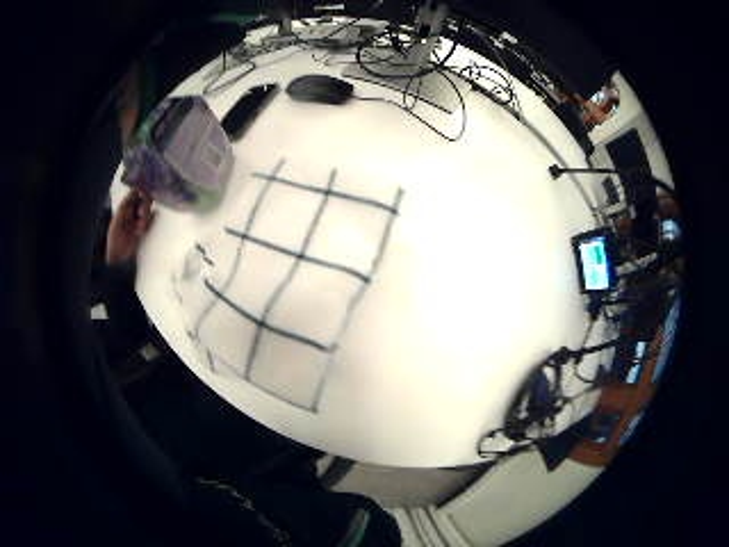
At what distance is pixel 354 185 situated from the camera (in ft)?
0.557

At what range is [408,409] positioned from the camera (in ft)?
0.521

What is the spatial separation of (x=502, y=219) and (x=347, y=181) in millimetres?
214

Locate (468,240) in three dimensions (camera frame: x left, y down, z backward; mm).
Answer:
(-118, -27, -196)

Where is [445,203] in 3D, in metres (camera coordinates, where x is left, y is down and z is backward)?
(-0.092, -0.072, -0.200)

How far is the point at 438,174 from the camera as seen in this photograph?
0.680ft

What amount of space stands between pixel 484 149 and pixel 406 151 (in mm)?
152

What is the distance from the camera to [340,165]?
0.631ft

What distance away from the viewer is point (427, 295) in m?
0.181

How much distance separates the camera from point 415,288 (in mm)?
181

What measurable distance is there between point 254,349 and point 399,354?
0.139m

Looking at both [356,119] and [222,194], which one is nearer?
[222,194]

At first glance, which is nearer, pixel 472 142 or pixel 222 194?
pixel 222 194

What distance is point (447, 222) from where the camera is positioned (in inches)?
7.75

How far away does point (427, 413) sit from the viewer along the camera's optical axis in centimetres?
15.9

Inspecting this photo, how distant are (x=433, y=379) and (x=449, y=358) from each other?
0.029 m

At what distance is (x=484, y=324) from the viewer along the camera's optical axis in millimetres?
182

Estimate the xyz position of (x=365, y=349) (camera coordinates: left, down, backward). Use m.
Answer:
(0.005, 0.088, -0.166)

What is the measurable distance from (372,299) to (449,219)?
0.131m

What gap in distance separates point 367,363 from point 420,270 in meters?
0.112

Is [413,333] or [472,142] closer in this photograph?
[413,333]
